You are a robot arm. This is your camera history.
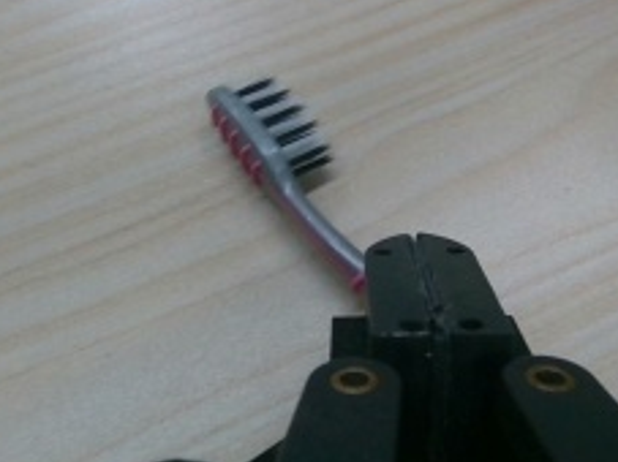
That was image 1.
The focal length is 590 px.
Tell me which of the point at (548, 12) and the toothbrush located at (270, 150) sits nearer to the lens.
toothbrush located at (270, 150)
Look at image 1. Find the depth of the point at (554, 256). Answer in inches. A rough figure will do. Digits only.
5
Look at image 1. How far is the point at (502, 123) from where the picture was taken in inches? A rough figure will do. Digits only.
6
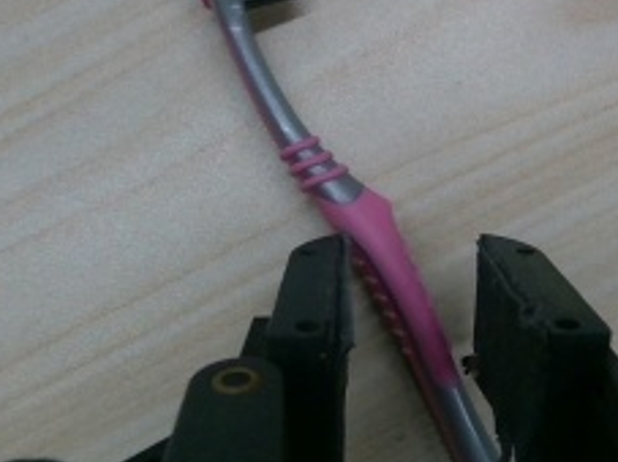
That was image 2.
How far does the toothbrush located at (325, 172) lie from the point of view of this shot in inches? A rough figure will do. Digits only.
4
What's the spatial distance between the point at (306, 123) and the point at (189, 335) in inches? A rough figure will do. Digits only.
2
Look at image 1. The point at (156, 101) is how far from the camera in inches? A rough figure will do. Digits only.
6
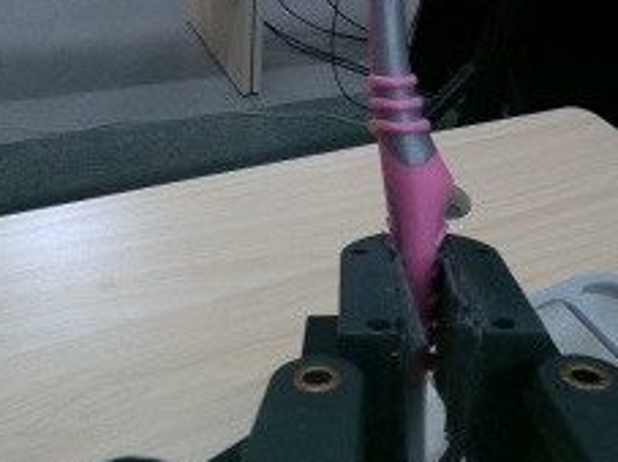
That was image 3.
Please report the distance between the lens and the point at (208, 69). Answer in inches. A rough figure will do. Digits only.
75
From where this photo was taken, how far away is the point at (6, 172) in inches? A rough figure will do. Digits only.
57
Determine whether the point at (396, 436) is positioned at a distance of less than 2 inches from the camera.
no
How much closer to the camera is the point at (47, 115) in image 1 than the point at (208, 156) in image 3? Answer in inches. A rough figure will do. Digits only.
57
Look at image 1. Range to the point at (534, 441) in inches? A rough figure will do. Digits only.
2
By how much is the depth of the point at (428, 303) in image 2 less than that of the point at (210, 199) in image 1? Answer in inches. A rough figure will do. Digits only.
1
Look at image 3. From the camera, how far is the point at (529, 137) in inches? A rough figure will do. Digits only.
22
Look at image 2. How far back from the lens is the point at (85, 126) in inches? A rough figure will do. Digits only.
5
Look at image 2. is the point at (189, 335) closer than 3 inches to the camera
no
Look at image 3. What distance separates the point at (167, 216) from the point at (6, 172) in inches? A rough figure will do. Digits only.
47
